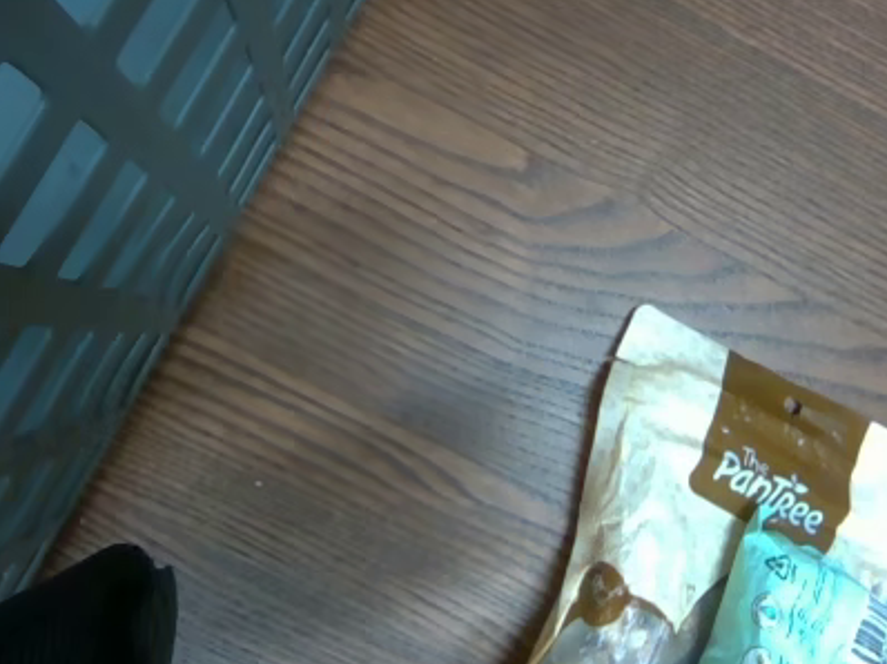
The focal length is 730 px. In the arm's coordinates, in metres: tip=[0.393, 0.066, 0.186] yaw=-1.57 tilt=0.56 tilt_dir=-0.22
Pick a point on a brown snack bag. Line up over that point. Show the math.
Brown snack bag: pixel (723, 442)
Spot straight below the gripper: (443, 461)
Gap right in the picture: about 0.107 m
Gap up in the picture: about 0.009 m
Picture right, in the arm's axes = (cos(yaw), sin(yaw)) = (cos(-1.57), sin(-1.57)) = (0.001, -1.000)
Picture up, in the arm's axes = (-sin(yaw), cos(yaw)) = (1.000, 0.001)
Move = gap right * picture right + gap up * picture up = 0.107 * (0.001, -1.000) + 0.009 * (1.000, 0.001) = (0.009, -0.107) m
Goal = tip + move = (0.393, 0.066) + (0.009, -0.107) = (0.402, -0.041) m
Distance to move = sqrt(0.009^2 + (-0.107)^2) = 0.107 m
Lined up to begin with (within 0.02 m)? 0.107 >= 0.02, so no
